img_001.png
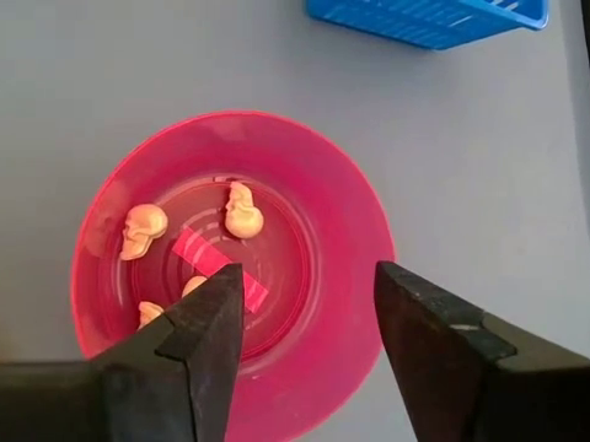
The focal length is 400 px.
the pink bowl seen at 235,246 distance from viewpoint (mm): 180
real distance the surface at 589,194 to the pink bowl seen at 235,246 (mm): 255
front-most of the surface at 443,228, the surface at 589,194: surface at 443,228
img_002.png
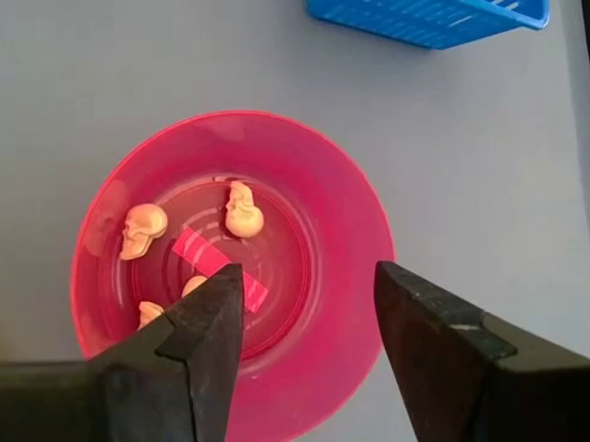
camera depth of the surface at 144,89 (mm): 170
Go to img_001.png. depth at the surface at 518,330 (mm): 71
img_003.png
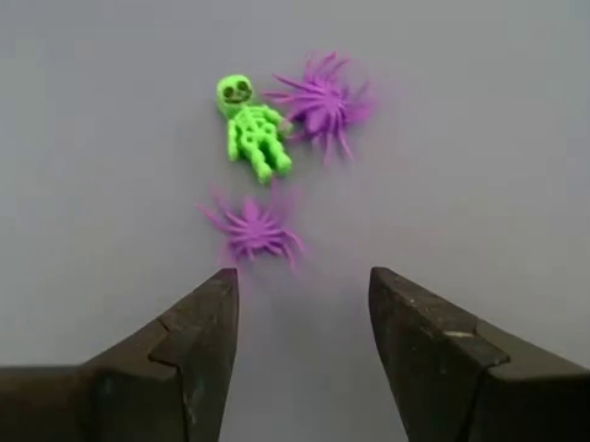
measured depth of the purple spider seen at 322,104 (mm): 126
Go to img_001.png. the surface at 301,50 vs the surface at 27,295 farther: surface at 301,50
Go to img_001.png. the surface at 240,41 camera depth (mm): 191
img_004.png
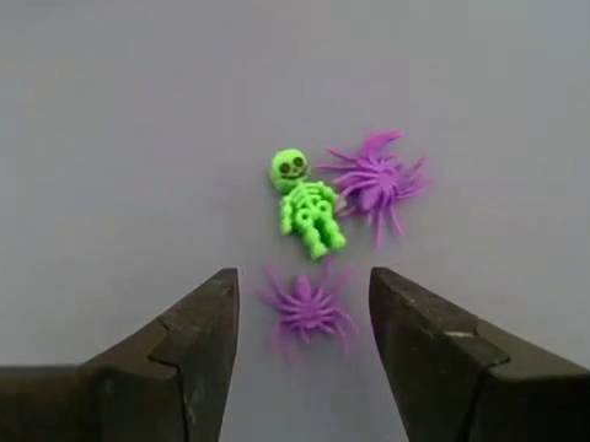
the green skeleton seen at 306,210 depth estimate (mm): 121
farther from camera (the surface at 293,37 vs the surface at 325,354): surface at 293,37
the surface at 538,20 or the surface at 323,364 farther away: surface at 538,20
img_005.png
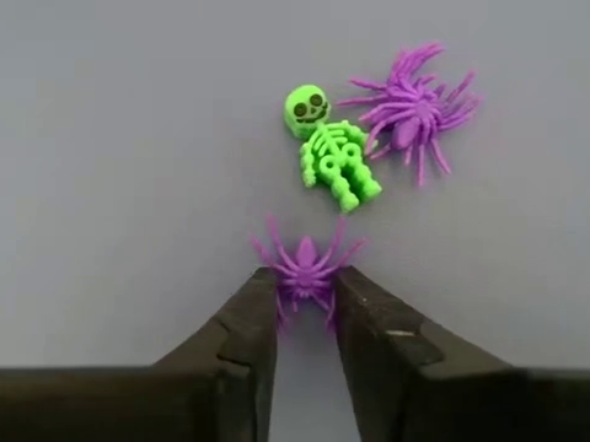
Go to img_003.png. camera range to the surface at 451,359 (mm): 72
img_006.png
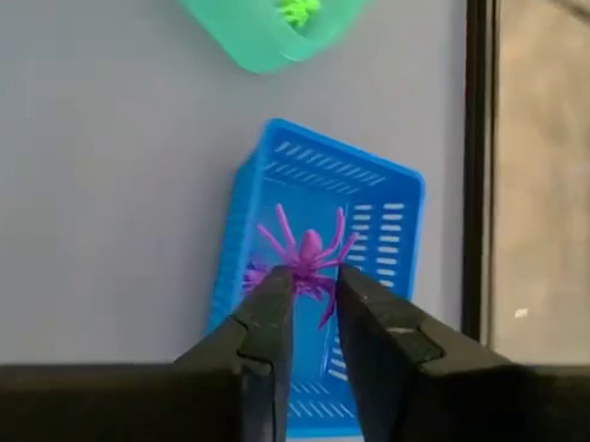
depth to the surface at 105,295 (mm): 204
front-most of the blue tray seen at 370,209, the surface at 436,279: blue tray seen at 370,209
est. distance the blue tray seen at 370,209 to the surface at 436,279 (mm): 110
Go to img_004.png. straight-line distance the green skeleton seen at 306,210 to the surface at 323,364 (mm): 46
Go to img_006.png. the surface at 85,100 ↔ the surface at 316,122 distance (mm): 146
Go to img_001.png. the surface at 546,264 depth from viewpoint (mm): 263
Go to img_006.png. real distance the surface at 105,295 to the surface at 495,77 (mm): 363
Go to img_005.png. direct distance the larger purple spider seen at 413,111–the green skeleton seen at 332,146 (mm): 23
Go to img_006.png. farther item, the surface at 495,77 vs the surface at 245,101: surface at 495,77
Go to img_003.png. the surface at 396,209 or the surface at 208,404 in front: surface at 208,404
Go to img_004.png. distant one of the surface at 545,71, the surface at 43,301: surface at 545,71
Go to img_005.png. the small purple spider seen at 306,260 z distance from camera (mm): 108
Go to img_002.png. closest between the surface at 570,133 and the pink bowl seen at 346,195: pink bowl seen at 346,195
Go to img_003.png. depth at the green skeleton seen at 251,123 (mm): 121
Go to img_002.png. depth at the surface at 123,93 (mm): 167
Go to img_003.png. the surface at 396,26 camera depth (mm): 143
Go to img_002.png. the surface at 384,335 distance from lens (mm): 101
